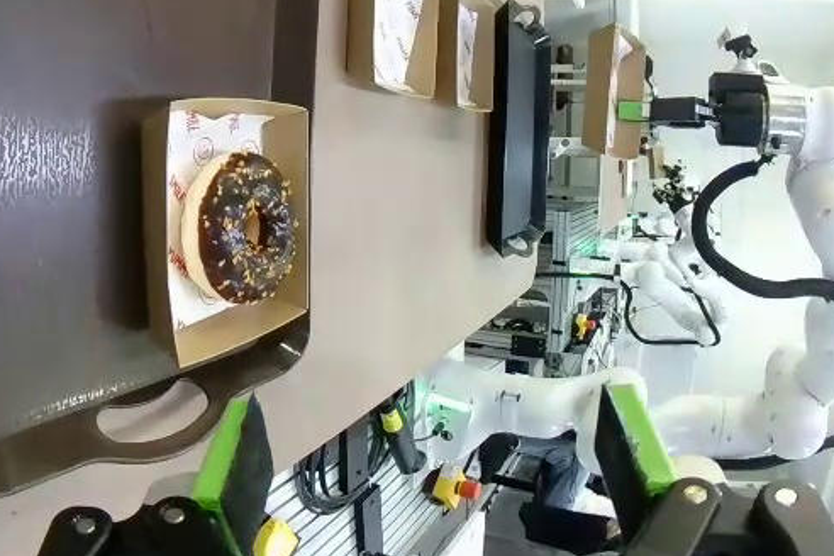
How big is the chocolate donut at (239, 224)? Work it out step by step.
Real size: about 8.9 cm
Edges: (239, 153), (239, 302)
Apparent size = 302 - 153 = 149 px
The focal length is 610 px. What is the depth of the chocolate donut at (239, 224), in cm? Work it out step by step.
Distance from the camera = focal length * real size / apparent size = 610 * 8.9 / 149 = 36.4 cm
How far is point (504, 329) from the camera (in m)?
2.714
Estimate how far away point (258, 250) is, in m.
0.364
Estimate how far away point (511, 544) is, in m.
3.607
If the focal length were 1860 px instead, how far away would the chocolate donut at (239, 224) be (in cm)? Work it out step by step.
Distance from the camera = focal length * real size / apparent size = 1860 * 8.9 / 149 = 111.1 cm
